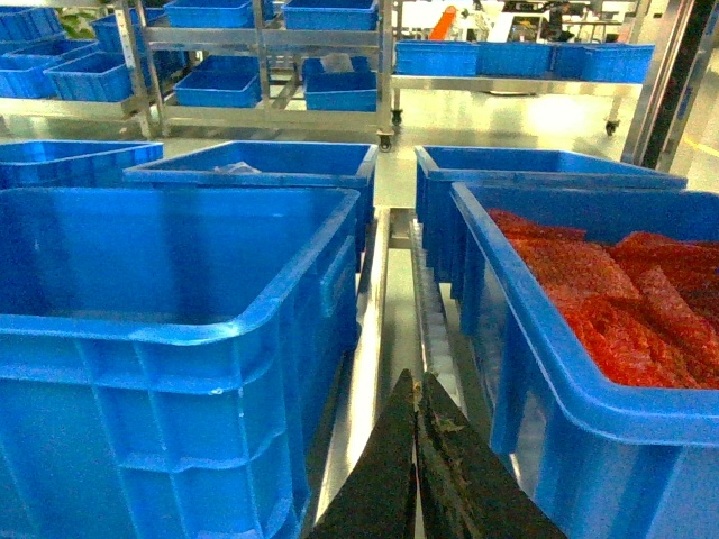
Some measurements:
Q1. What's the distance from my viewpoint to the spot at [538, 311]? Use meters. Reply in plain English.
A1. As far as I can tell, the spot at [538, 311] is 0.239m from the camera.

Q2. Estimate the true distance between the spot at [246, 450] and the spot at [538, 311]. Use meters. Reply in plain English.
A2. The spot at [246, 450] and the spot at [538, 311] sit about 0.166m from each other.

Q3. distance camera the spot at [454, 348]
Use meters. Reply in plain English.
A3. From where the picture was taken, the spot at [454, 348] is about 0.550m away.

